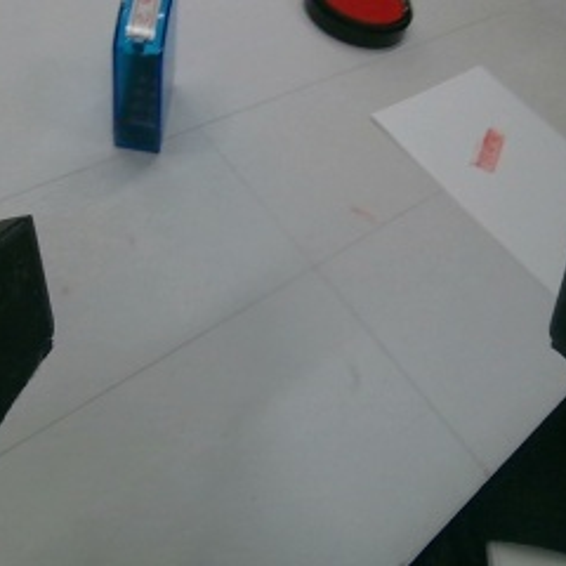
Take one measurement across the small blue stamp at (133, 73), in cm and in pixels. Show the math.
True size ≈ 1.9 cm
Edges: (113, 72), (162, 76)
Size in the image = √((162 - 113)² + (76 - 72)²) = 49 px
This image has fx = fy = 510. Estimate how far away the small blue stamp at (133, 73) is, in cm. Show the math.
Depth = focal length × true size / size in the image = 510 × 1.9 / 49 = 19.8 cm
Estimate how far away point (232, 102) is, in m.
0.260
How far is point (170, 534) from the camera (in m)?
0.156
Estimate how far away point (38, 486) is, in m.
0.154
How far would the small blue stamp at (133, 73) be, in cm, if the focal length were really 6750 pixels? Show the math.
Depth = focal length × true size / size in the image = 6750 × 1.9 / 49 = 261.7 cm
